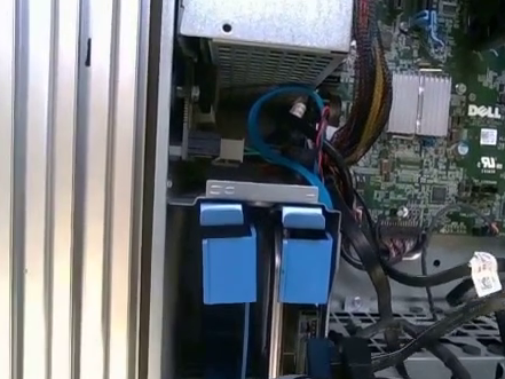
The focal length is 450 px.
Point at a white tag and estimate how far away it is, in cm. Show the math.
Pixel: (484, 273)
Endpoints: (480, 252), (489, 294)
Size in pixels = sqrt((489 - 480)^2 + (294 - 252)^2) = 43 px
Physical size ≈ 2.1 cm
Distance = focal length * physical size / size in pixels = 450 * 2.1 / 43 = 22.0 cm
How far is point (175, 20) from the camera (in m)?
0.156
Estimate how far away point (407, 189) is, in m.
0.327
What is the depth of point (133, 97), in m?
0.315
